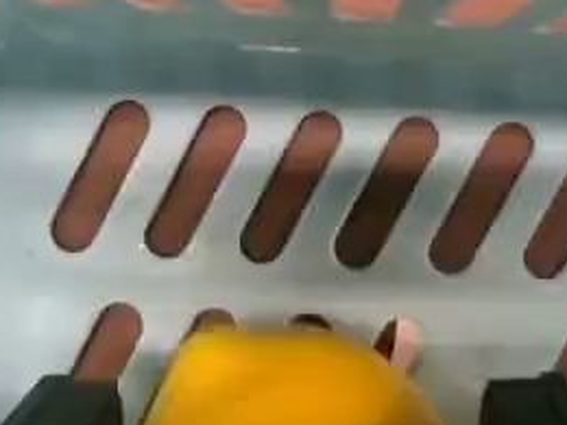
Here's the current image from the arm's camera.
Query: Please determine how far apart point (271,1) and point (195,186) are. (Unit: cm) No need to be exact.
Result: 6 cm
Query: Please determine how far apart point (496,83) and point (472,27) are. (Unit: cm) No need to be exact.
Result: 3 cm
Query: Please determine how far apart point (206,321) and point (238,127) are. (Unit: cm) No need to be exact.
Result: 5 cm
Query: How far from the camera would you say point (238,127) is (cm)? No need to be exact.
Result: Approximately 19 cm.
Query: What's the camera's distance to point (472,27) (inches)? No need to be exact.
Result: About 6 in from the camera.
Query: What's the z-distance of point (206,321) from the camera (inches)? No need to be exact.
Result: I'd say 8 in.
